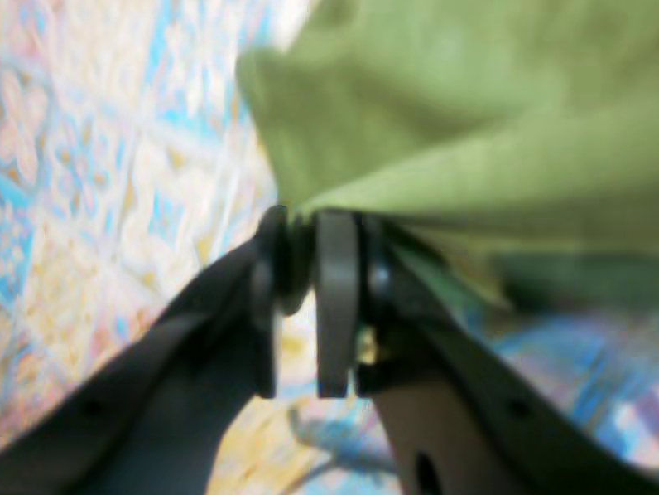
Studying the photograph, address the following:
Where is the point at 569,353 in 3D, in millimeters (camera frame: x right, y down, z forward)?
(77, 34, 146)

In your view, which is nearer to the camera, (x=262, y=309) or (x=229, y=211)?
(x=262, y=309)

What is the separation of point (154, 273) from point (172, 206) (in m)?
0.041

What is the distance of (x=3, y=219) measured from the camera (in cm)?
35.6

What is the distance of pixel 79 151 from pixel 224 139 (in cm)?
13.5

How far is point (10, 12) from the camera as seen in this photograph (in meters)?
0.346

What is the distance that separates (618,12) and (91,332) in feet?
1.030

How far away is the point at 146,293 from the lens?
26.2cm

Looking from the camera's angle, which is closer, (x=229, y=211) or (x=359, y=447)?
(x=359, y=447)

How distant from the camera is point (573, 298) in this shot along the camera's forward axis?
0.450 feet

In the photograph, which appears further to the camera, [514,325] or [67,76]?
[67,76]

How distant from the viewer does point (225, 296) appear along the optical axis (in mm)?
87

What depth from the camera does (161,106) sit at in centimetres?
25.2

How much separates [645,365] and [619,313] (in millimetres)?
18

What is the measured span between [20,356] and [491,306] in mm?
366

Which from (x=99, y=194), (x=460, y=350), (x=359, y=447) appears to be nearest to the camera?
(x=460, y=350)

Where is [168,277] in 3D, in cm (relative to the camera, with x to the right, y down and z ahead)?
(-9.1, 1.7, 25.1)

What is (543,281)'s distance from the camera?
13.6 centimetres

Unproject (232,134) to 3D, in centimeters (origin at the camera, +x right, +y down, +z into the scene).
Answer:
(-4.8, -5.6, 22.4)

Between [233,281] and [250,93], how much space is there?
140 mm

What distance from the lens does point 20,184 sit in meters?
0.340

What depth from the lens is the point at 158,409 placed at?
0.208 ft

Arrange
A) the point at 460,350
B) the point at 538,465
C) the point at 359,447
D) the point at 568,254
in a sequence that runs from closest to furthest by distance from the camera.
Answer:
the point at 538,465 → the point at 460,350 → the point at 568,254 → the point at 359,447
